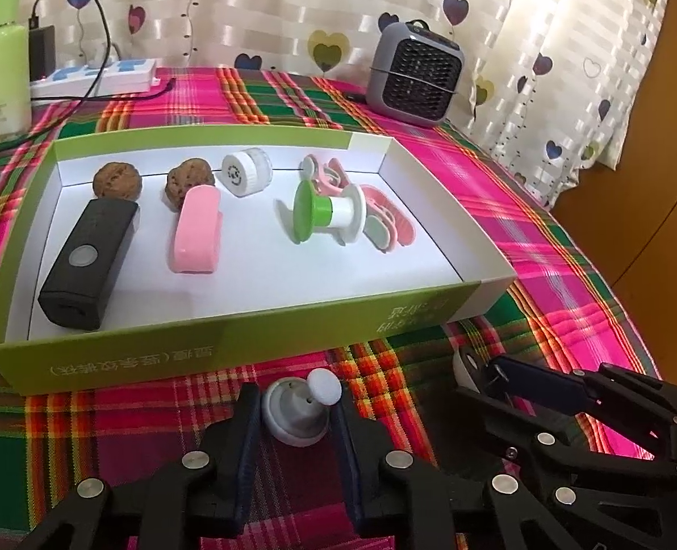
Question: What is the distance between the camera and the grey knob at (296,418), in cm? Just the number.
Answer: 10.3

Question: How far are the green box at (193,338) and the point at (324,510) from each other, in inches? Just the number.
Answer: 2.9

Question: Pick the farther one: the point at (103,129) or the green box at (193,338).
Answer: point at (103,129)

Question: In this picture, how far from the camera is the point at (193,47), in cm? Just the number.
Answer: 40.3

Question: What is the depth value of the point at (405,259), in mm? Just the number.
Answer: 207

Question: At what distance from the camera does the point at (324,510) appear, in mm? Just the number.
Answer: 100

